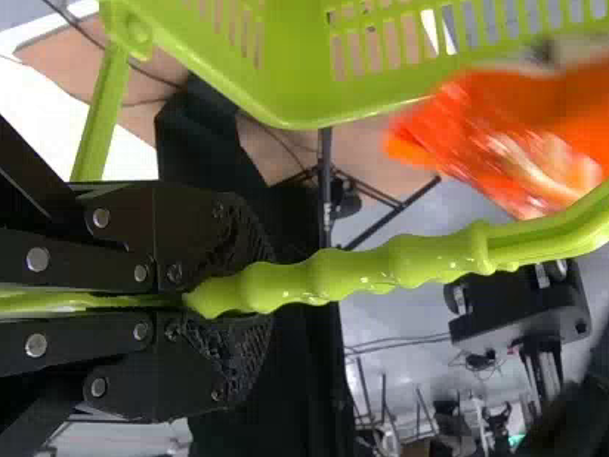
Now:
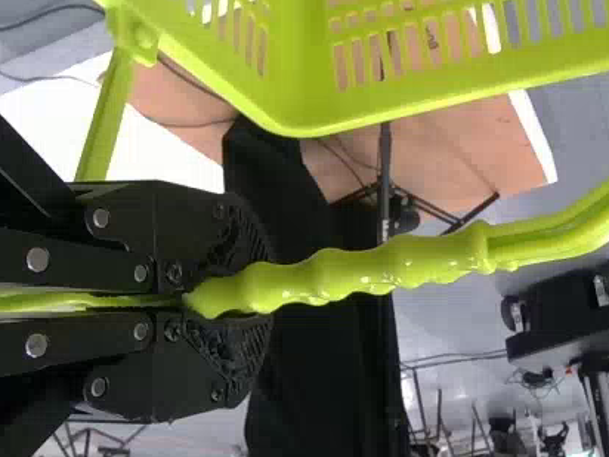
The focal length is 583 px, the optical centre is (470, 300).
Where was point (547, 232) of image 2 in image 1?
moved
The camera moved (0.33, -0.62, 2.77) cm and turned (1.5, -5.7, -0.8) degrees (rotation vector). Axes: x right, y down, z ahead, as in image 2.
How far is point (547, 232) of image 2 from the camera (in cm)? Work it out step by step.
Same point in image 1: it moved, so can't triangulate
Depth by eye ≈ 16.4 cm
